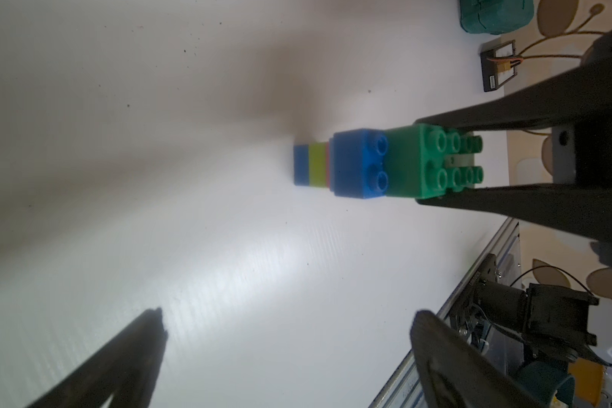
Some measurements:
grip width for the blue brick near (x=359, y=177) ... 29 millimetres
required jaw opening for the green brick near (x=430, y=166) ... 35 millimetres
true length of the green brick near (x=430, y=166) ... 53 millimetres
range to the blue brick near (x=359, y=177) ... 144 millimetres
